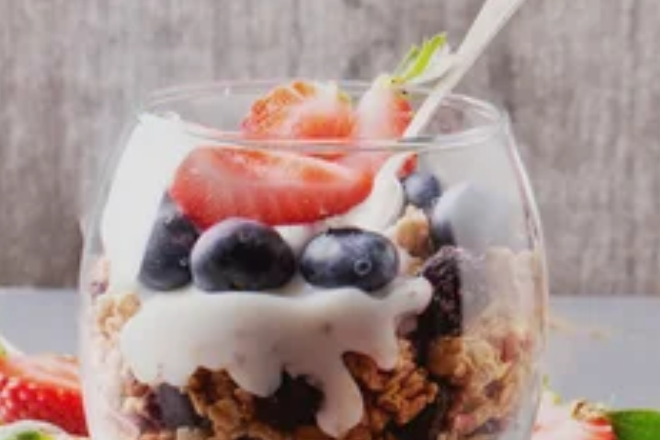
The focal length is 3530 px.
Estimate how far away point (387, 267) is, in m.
0.563
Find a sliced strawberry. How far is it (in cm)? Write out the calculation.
Pixel: (264, 187)
Opposite edges: (172, 187), (370, 187)
Apparent span = 370 − 172 = 198 px
True span ≈ 3.2 cm
Depth = focal length × true span / apparent span = 3530 × 3.2 / 198 = 57.1 cm
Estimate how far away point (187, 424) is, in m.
0.566
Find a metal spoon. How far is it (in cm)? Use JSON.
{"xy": [490, 24], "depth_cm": 60.5}
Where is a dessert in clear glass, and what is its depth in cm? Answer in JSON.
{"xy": [315, 341], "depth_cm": 55.9}
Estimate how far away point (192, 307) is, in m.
0.560
